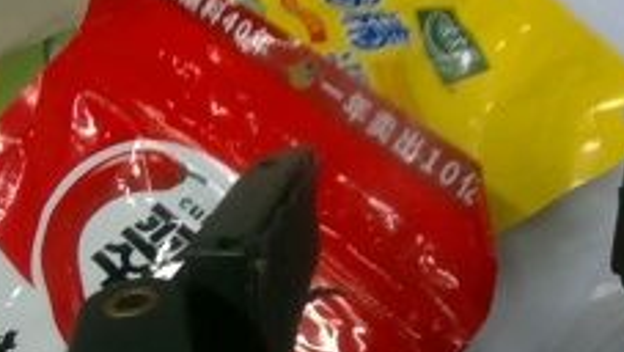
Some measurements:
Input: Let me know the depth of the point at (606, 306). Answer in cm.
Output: 17.1
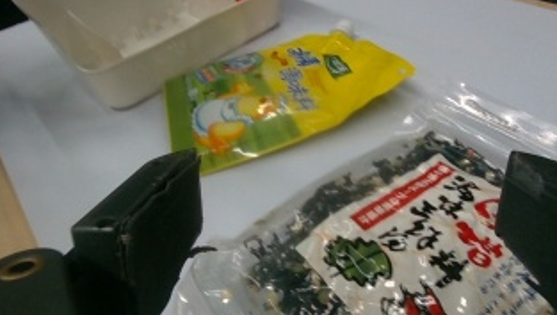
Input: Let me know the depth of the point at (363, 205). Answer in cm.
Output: 21.9
